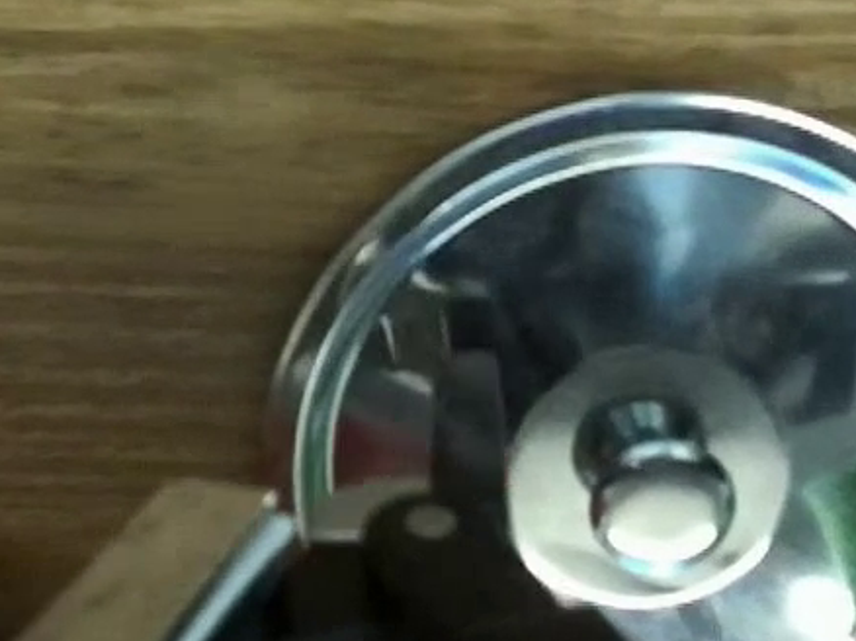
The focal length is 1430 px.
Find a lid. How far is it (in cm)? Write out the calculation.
Position in the image: (700, 268)
Opposite edges: (361, 232), (855, 466)
Size in the image = sqrt((855 - 361)^2 + (466 - 232)^2) = 547 px
Real size ≈ 6.8 cm
Distance = focal length * real size / size in the image = 1430 * 6.8 / 547 = 17.8 cm
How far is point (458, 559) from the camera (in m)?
0.121
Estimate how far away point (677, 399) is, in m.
0.175
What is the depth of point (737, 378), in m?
0.175
